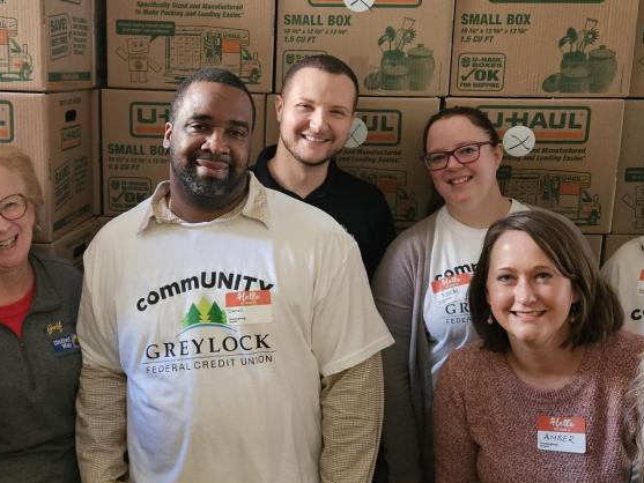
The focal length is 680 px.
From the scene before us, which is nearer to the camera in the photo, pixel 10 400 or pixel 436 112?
pixel 10 400

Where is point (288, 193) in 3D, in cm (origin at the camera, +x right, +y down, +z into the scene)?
(-9, -12, 169)

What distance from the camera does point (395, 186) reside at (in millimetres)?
1963

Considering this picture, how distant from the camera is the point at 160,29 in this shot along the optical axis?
1.88m

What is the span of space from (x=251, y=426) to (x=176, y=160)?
1.72 feet

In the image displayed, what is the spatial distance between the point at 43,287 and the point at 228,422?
0.48 m

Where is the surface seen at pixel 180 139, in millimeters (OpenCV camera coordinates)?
(-275, -199, 1296)

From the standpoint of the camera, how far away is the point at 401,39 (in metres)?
1.88

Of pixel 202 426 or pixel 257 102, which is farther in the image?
pixel 257 102

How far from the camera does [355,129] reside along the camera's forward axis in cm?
191

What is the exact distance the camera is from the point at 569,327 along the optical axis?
1388mm

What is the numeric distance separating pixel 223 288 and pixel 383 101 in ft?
2.87

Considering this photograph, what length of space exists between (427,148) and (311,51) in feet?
1.43

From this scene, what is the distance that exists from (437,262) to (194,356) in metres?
0.68

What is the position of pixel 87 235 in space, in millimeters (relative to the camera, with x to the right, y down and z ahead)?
(-694, -19, 1958)

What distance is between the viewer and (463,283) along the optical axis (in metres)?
1.63

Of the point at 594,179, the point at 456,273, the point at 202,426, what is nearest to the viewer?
the point at 202,426

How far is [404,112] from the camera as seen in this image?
1.92 m

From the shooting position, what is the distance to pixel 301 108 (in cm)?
165

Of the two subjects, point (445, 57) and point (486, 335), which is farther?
point (445, 57)

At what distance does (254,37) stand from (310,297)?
2.99 feet

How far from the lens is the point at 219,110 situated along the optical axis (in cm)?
128

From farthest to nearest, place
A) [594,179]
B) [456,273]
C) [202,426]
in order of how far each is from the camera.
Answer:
1. [594,179]
2. [456,273]
3. [202,426]
